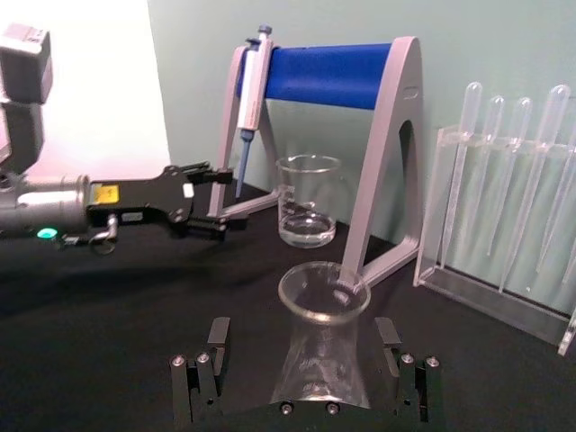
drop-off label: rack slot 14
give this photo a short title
robot arm at a lab bench
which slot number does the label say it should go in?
slot 14
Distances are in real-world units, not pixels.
how far between pixel x=270, y=132 and pixel x=193, y=340
About 38.3 cm.
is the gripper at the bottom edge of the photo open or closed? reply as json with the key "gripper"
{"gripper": "open"}
Distance, the flask at x=323, y=346 to pixel x=462, y=158?
About 29.4 cm.
Where along the depth axis is the flask at x=323, y=346, counting from the camera?
About 17.1 cm.
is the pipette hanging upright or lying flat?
it's hanging roughly upright on the stand.
